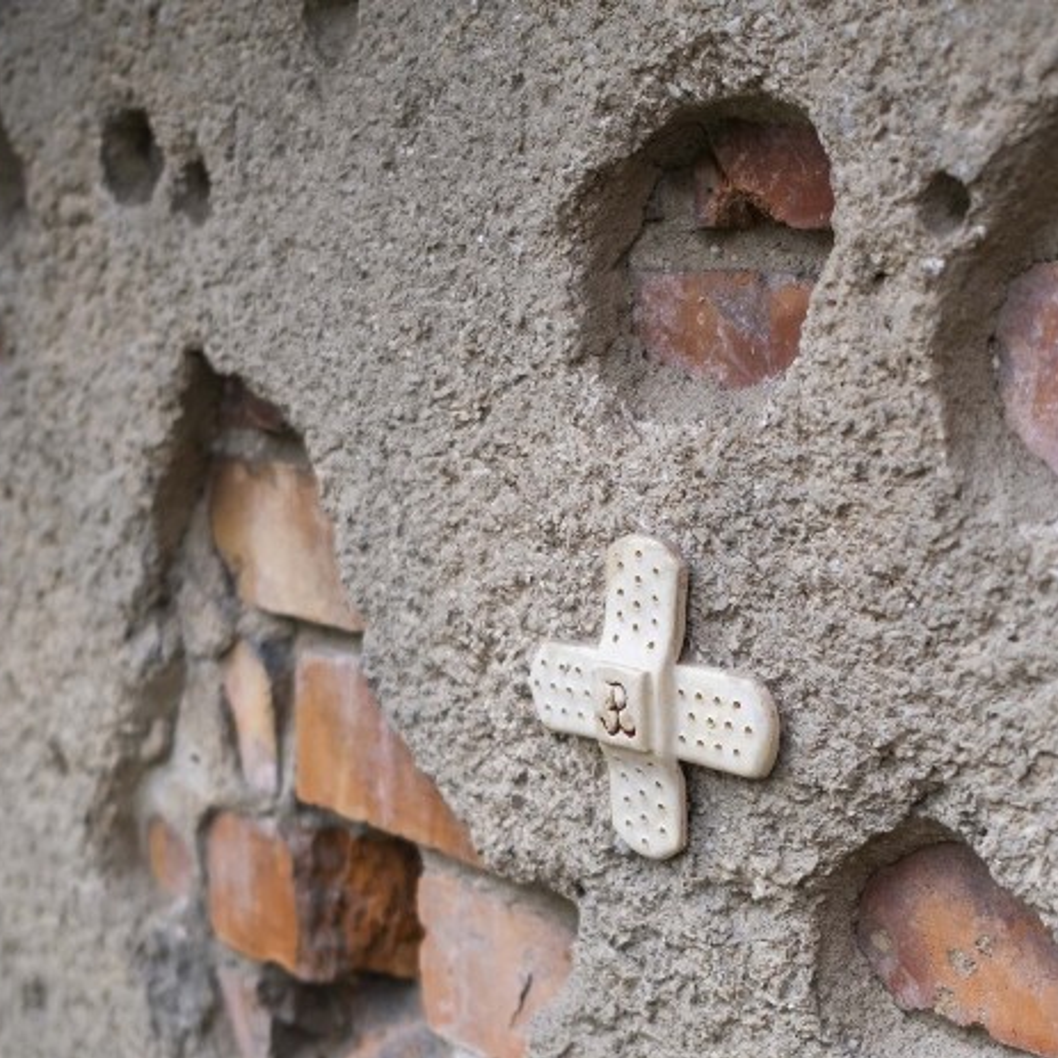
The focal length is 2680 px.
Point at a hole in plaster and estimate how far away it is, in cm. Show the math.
Pixel: (707, 250)
Endpoints: (643, 391), (773, 103)
Size in pixels = sqrt((773 - 643)^2 + (391 - 103)^2) = 316 px
Physical size: about 8.4 cm
Distance from the camera = focal length * physical size / size in pixels = 2680 * 8.4 / 316 = 71.2 cm
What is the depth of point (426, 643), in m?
0.780
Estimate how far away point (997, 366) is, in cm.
65.1
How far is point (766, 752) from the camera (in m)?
0.682
